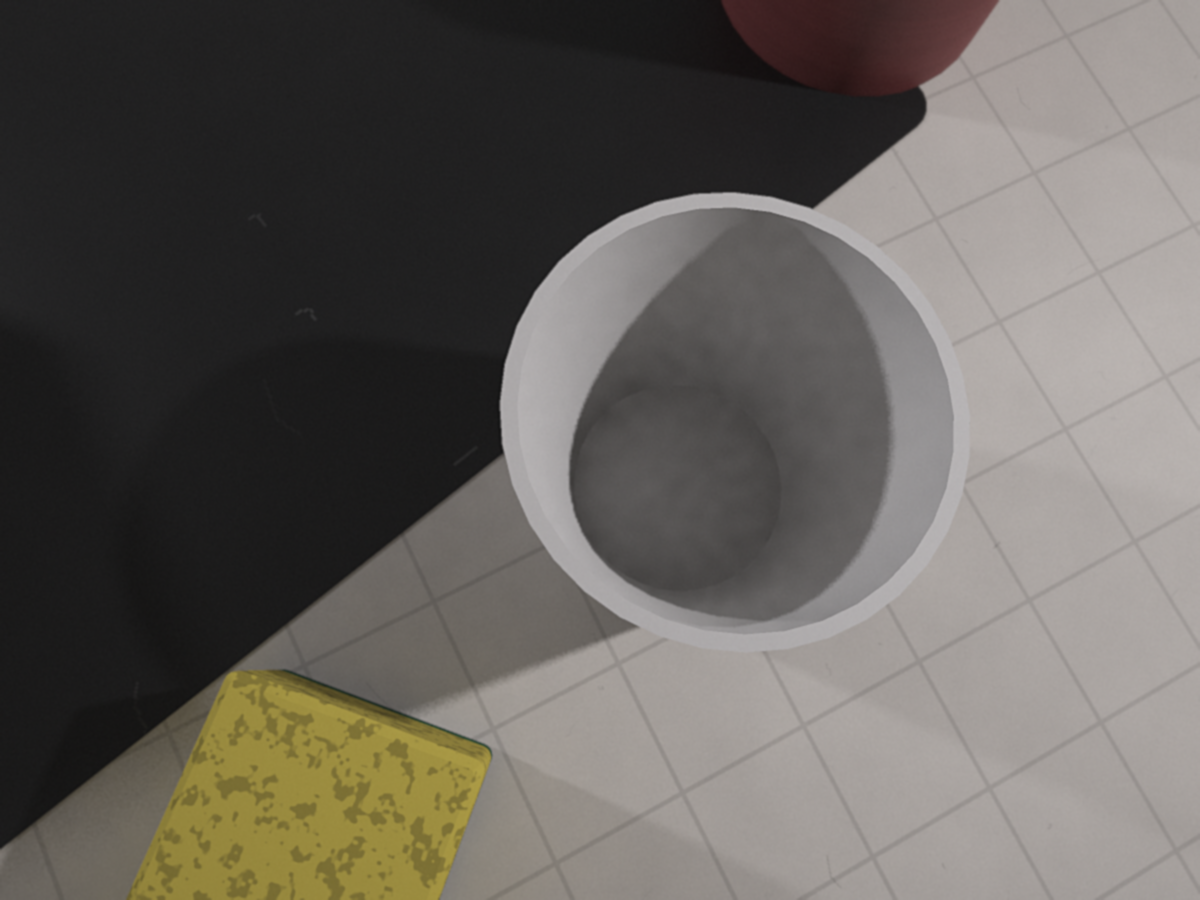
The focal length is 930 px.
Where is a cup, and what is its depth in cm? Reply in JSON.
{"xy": [735, 422], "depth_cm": 24.4}
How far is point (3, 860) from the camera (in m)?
0.21
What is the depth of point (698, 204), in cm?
17.6
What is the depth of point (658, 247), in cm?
18.4
